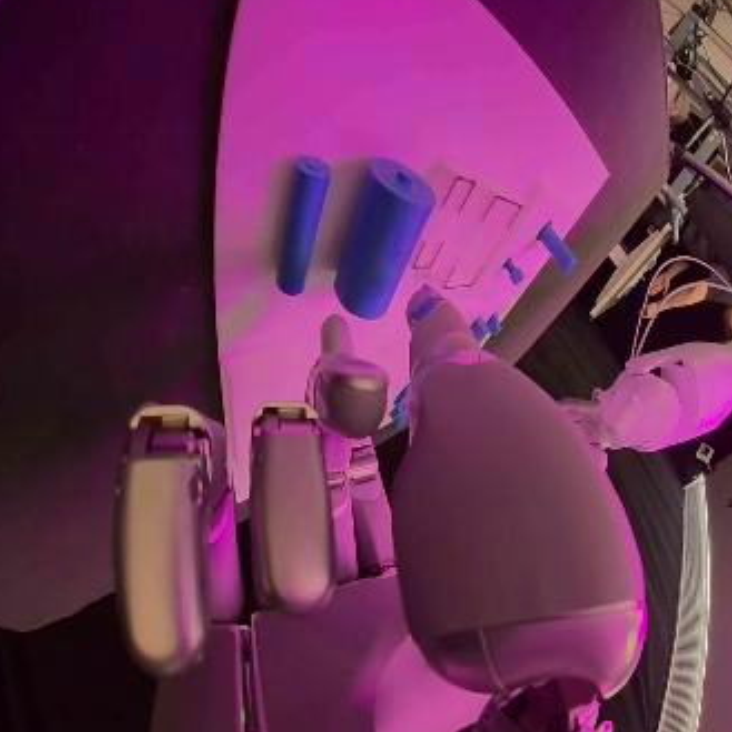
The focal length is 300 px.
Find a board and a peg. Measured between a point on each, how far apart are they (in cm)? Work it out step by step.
Board: pixel (434, 70), depth ≈ 9.6 cm
Peg: pixel (301, 221), depth ≈ 10.2 cm
Gap in the image plane ≈ 7.8 cm
Depth gap = 10.2 − 9.6 = 0.6 cm
Total distance = √(gap in the image plane² + depth gap²) = √(7.8² + 0.6²) = 7.8 cm
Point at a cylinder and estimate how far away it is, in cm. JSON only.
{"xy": [383, 234], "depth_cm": 11.5}
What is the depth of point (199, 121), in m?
0.065
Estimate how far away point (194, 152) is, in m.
0.071
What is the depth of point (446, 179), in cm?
14.0
